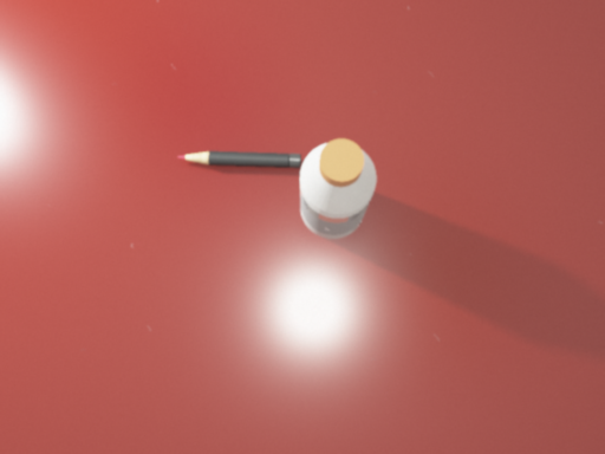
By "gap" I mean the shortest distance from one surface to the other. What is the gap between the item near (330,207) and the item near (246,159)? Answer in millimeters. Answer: 17
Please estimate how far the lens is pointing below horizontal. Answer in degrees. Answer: 76
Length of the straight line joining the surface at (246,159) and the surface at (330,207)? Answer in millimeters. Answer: 120
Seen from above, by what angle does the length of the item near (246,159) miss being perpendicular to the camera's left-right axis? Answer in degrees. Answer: 88
